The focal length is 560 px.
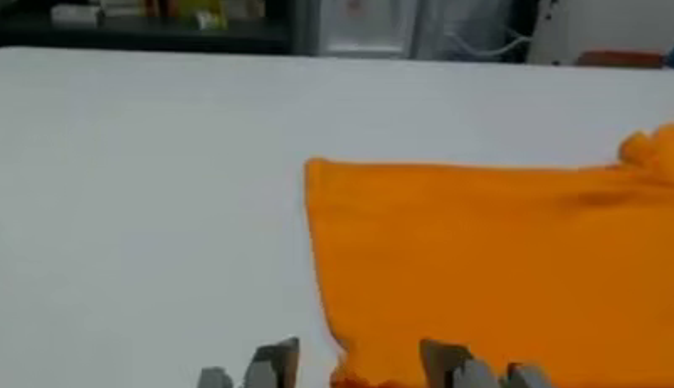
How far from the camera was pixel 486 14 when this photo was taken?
210.6cm

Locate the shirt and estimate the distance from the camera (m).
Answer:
(589, 272), 0.404 m

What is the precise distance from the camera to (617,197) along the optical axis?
49.3 centimetres

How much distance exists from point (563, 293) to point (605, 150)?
9.74 inches

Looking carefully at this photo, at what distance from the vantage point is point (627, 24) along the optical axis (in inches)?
87.28

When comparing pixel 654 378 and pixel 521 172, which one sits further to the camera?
pixel 521 172

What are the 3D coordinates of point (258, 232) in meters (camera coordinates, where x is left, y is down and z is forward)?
(0.059, 0.029, 0.414)

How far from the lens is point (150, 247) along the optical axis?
390 mm

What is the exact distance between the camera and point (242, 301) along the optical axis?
0.353m

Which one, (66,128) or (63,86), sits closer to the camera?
(66,128)

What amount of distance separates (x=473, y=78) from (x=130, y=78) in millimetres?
407

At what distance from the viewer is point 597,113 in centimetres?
64.7

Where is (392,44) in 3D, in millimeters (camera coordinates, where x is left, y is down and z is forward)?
(-172, -461, 1751)

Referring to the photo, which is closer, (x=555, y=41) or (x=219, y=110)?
(x=219, y=110)

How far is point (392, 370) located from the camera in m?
0.313

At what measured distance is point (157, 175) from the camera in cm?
46.5

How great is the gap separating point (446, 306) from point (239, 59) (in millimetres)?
443

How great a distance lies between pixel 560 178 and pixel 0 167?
1.595 ft
